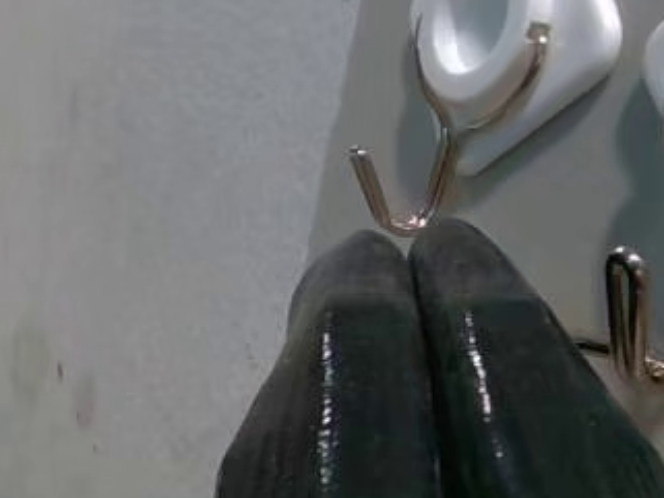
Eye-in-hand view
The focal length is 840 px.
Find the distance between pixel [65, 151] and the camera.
The depth is 39.2 centimetres.
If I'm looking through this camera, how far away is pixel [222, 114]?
It's 24.3 centimetres away.
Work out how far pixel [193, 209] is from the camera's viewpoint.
Depth: 25.4 centimetres.
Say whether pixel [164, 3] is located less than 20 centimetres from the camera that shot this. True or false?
False
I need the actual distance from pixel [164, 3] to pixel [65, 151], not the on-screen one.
They're about 12.2 centimetres apart.
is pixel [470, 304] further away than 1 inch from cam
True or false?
True
